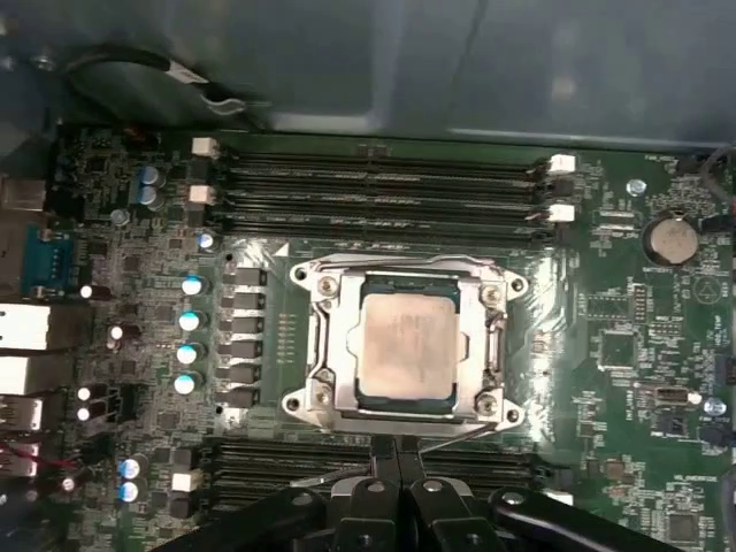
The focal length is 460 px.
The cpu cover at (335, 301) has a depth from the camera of nineteen centimetres.
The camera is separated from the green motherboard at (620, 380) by twenty centimetres.
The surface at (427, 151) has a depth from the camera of twenty centimetres.
